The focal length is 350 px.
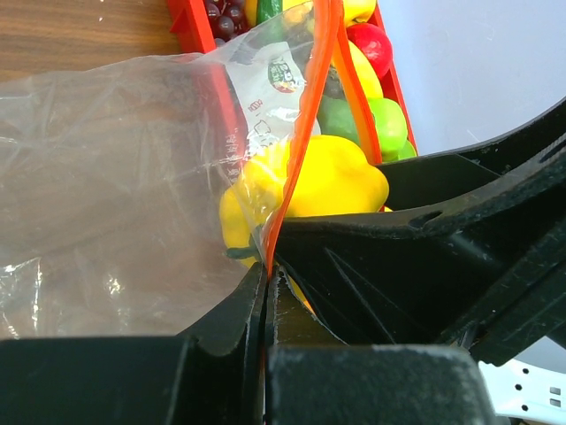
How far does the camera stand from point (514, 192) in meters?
0.072

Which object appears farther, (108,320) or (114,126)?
(114,126)

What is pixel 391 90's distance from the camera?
1.573 ft

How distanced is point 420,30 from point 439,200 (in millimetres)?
535

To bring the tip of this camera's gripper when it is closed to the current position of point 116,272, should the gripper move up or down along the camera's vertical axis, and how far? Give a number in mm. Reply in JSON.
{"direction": "down", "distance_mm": 25}

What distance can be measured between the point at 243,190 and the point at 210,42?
213 mm

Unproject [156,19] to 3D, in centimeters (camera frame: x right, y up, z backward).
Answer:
(-13.9, 20.7, -36.0)

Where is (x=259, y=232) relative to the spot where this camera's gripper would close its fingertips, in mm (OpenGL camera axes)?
(-4, 17, -1)

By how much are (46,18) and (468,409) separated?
40.1 cm

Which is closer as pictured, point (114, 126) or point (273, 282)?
point (273, 282)

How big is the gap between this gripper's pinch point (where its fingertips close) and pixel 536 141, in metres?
0.136

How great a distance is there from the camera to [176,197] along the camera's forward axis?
1.054ft

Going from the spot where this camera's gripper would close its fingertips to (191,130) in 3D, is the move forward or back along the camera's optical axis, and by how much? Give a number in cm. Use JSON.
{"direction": "forward", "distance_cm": 16.8}

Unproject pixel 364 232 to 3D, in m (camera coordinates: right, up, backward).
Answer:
(0.025, -0.006, -0.112)

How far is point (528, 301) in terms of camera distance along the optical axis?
0.254 feet

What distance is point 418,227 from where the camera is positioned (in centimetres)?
9.2

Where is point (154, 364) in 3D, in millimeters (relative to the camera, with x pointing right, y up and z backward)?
(-13, -14, -33)

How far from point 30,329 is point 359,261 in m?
0.273

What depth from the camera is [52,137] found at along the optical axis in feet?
0.947

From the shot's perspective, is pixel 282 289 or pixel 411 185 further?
pixel 411 185

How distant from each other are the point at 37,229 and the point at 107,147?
89 mm

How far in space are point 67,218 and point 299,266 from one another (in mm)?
238

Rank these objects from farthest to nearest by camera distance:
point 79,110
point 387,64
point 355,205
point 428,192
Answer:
point 387,64, point 79,110, point 428,192, point 355,205

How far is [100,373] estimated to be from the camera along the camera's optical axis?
0.105 ft

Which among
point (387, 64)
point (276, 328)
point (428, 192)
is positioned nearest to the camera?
point (276, 328)

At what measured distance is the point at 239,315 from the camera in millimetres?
91

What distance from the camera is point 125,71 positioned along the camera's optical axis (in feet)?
1.078
